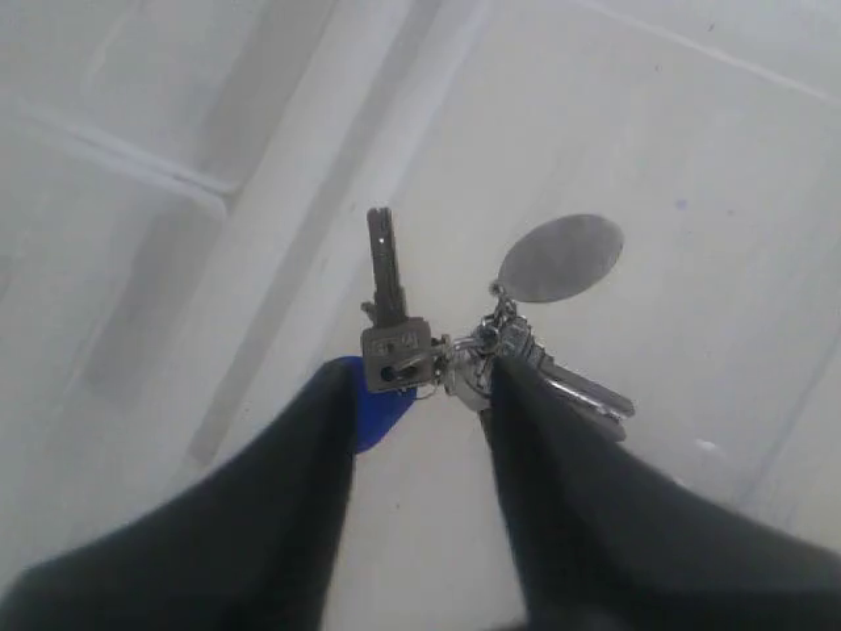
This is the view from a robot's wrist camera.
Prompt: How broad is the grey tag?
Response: 3.4cm

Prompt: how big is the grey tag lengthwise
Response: 5.6cm

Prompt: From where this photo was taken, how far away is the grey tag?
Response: 28.1cm

